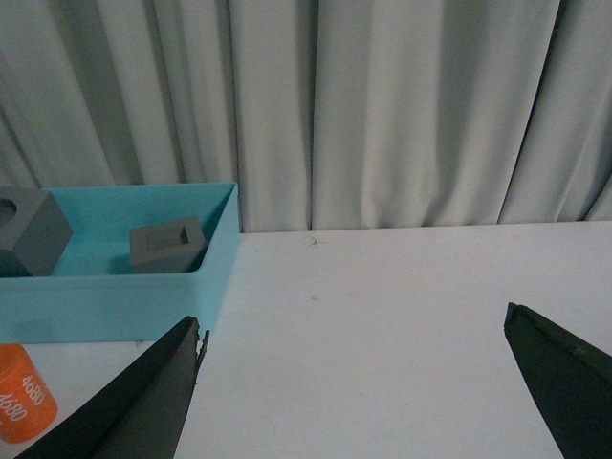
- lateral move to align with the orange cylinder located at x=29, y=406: Left: 255 millimeters
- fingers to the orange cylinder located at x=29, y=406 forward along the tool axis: 137 millimeters
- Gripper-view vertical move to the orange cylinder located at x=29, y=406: Down
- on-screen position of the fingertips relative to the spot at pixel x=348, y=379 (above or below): Above
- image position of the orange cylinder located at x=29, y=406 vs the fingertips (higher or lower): Lower
